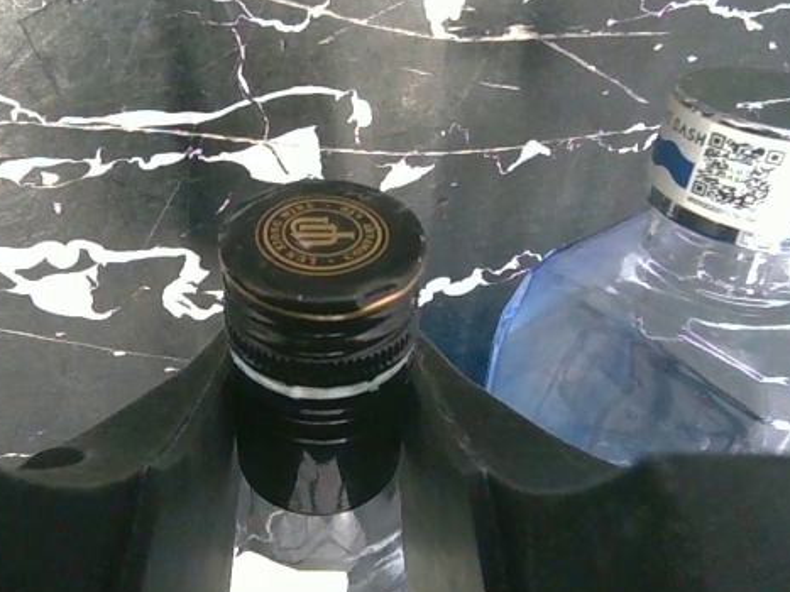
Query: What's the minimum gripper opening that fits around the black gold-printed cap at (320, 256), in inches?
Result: 1.1in
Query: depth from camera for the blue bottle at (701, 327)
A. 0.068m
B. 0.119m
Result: B
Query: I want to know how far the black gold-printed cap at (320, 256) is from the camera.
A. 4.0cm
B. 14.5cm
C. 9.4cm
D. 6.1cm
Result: C
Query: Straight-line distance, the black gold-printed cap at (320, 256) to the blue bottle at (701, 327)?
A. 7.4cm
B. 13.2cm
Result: A
